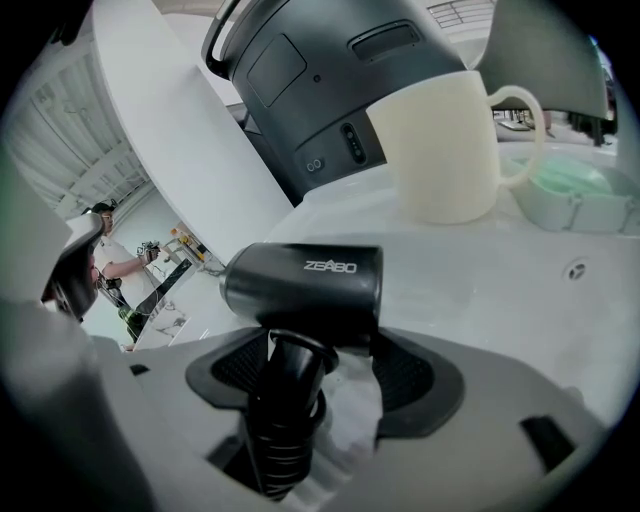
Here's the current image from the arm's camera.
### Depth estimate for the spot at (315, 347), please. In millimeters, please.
87 mm.

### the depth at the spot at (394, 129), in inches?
3.2 in.

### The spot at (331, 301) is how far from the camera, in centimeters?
8.1 cm.

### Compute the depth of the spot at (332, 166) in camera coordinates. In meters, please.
0.324 m.

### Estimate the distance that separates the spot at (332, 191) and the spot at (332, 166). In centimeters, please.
14.1 cm.

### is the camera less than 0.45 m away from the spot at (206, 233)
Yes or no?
Yes.

